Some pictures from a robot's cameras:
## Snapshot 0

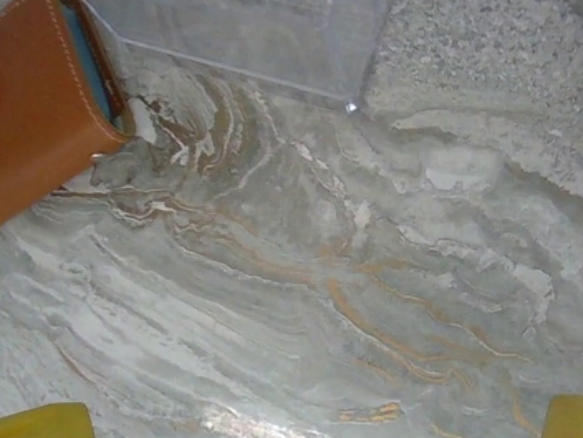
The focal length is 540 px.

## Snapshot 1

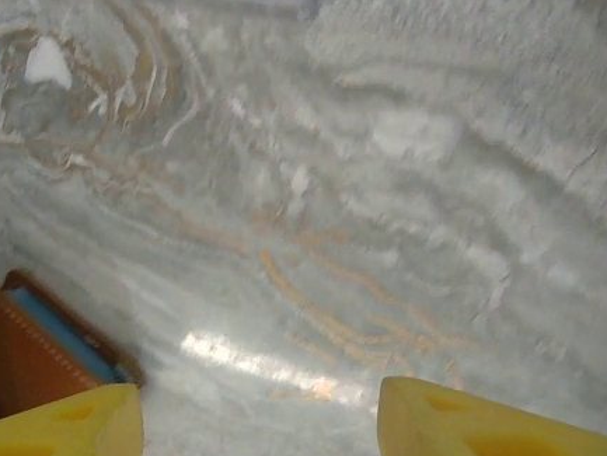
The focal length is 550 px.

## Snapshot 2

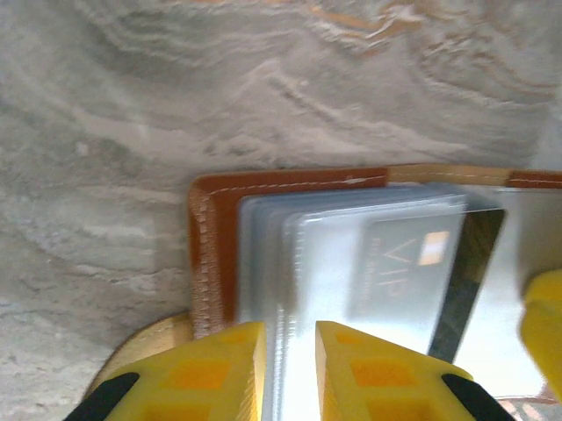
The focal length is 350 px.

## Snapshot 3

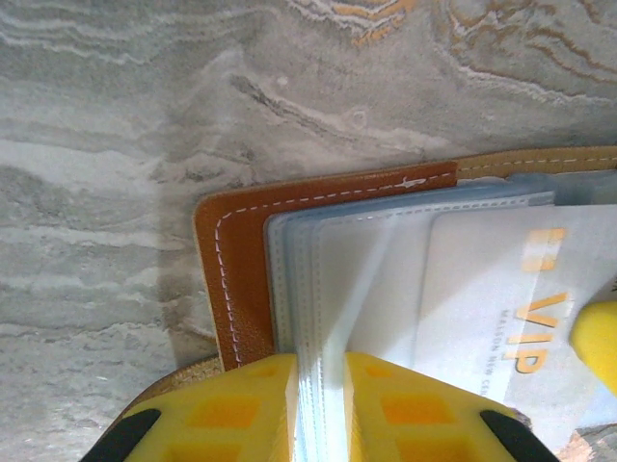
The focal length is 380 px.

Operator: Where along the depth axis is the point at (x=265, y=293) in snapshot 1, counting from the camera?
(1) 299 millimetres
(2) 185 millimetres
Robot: 2
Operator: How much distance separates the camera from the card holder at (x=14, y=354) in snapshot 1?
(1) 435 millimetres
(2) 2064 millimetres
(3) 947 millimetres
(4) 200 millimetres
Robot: 4
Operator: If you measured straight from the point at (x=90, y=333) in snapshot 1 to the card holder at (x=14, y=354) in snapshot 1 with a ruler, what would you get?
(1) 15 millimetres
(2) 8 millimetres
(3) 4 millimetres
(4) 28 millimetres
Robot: 4
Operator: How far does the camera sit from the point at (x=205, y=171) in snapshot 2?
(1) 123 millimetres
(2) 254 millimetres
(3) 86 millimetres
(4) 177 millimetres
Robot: 3
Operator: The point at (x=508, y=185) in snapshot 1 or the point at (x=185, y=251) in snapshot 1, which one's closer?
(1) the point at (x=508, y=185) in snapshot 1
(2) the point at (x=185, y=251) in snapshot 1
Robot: 1
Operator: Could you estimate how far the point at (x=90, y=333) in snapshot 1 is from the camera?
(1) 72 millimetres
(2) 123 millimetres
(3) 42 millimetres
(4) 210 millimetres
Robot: 4
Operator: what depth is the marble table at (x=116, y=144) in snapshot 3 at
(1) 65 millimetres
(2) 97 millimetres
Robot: 1
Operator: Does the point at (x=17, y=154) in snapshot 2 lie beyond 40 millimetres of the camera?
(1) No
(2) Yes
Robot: 2
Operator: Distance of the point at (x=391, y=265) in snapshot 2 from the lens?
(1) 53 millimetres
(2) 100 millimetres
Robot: 2
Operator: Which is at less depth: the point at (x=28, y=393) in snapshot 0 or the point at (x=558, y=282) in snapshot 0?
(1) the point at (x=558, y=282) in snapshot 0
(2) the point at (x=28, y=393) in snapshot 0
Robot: 1
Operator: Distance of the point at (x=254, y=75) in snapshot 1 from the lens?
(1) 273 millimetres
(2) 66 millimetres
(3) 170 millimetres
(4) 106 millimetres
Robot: 3
